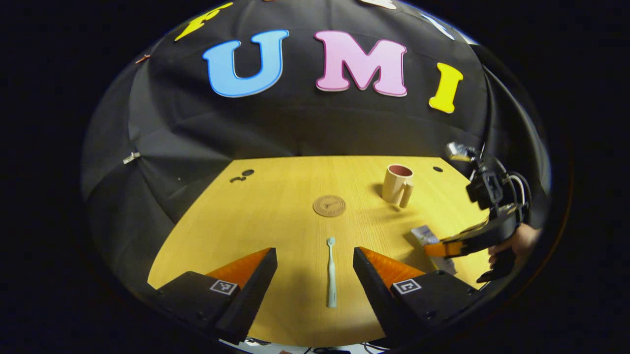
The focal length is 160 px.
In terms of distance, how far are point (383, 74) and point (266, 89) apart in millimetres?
429

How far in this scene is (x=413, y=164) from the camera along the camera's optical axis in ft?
2.016

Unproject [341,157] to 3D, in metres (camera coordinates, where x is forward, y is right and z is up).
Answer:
(0.682, 0.120, 0.121)

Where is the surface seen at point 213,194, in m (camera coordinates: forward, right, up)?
(0.462, -0.348, -0.052)

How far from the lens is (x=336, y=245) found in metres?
0.306

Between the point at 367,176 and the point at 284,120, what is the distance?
0.389m

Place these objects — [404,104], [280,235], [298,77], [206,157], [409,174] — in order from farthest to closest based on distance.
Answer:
[206,157], [404,104], [298,77], [409,174], [280,235]

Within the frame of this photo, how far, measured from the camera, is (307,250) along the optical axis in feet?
0.964

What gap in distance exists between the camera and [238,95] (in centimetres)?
44.3

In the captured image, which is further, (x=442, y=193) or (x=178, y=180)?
(x=178, y=180)

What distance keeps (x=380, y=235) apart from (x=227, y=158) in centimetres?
68.4

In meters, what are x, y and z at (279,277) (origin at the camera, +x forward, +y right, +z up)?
(0.238, -0.065, -0.203)

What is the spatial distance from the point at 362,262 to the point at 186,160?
0.764 m

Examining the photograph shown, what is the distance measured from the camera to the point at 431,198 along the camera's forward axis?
16.35 inches

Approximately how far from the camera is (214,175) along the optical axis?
644mm

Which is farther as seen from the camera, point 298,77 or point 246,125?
point 246,125

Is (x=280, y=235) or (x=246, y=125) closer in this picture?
(x=280, y=235)

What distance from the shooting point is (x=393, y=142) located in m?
0.609

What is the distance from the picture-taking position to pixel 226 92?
421mm

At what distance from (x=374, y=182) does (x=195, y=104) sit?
2.551 ft

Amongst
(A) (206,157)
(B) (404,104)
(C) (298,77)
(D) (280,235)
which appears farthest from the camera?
(A) (206,157)

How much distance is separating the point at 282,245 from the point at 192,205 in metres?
0.362

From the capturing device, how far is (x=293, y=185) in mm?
506
